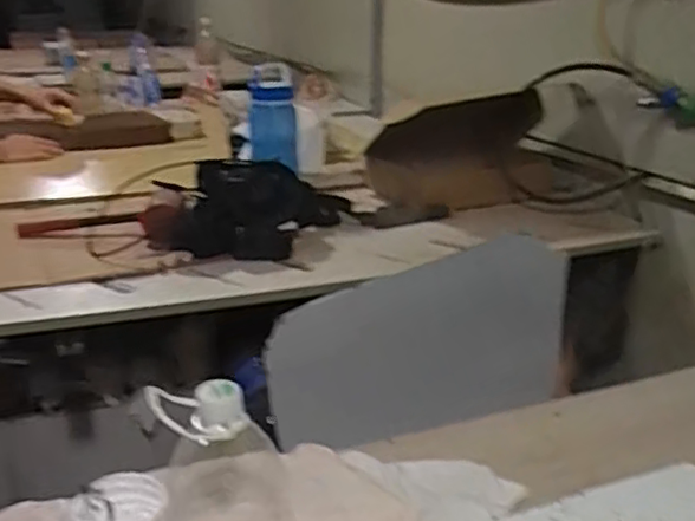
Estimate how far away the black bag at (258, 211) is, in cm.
140.9
